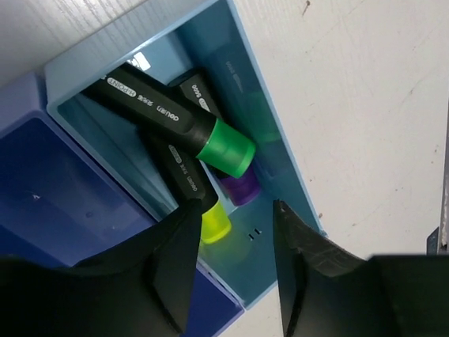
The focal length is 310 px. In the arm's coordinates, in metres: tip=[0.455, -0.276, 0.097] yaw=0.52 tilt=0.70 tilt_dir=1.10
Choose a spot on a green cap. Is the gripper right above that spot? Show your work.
Green cap: at (229, 150)
Going straight down, the gripper lands at: (181, 157)
Offset right in the image ~ 0.022 m
Offset up in the image ~ 0.007 m
Image right, in the arm's axes = (cos(yaw), sin(yaw)) = (cos(0.52), sin(0.52)) = (0.868, 0.497)
Image up, in the arm's axes = (-sin(yaw), cos(yaw)) = (-0.497, 0.868)
Move = offset right * image right + offset up * image up = 0.022 * (0.868, 0.497) + 0.007 * (-0.497, 0.868) = (0.016, 0.017) m
Target = tip + move = (0.455, -0.276) + (0.016, 0.017) = (0.471, -0.259) m
Length of the move = sqrt(0.016**2 + 0.017**2) = 0.023 m
Lined up (within 0.02 m)? 0.023 >= 0.02, so no
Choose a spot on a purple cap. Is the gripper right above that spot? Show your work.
Purple cap: at (241, 190)
Going straight down, the gripper lands at: (181, 157)
Offset right in the image ~ 0.041 m
Offset up in the image ~ -0.039 m
Image right, in the arm's axes = (cos(yaw), sin(yaw)) = (cos(0.52), sin(0.52)) = (0.868, 0.497)
Image up, in the arm's axes = (-sin(yaw), cos(yaw)) = (-0.497, 0.868)
Move = offset right * image right + offset up * image up = 0.041 * (0.868, 0.497) + (-0.039) * (-0.497, 0.868) = (0.055, -0.013) m
Target = tip + move = (0.455, -0.276) + (0.055, -0.013) = (0.510, -0.289) m
Length of the move = sqrt(0.055**2 + (-0.013)**2) = 0.057 m
Lined up (within 0.02 m)? 0.057 >= 0.02, so no
